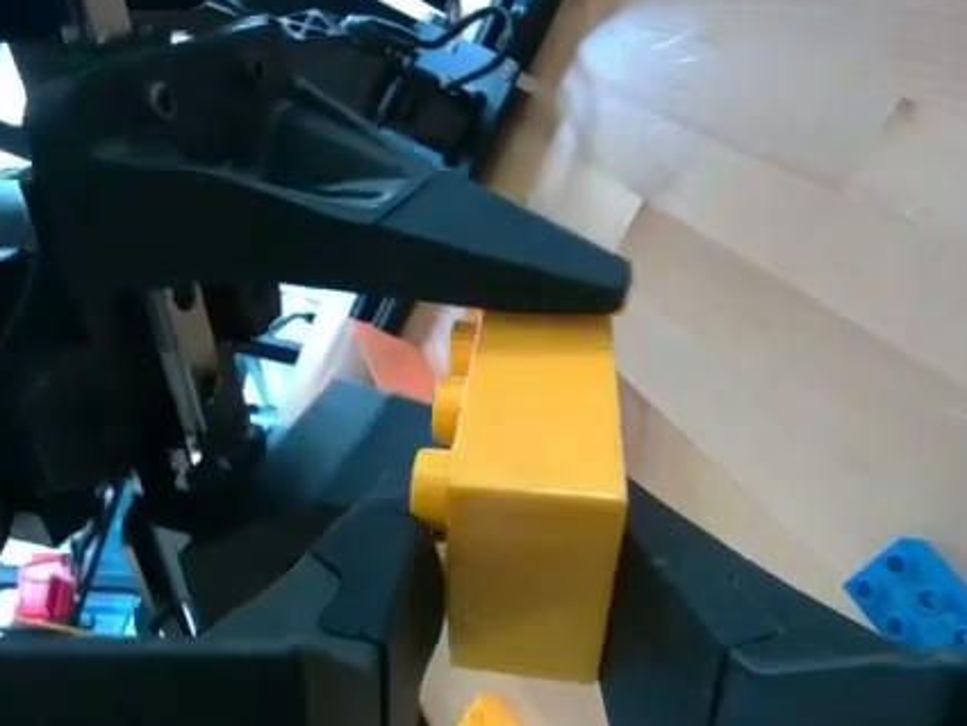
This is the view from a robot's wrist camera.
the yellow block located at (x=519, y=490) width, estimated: 2.4cm
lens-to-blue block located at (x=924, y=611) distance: 26.5cm
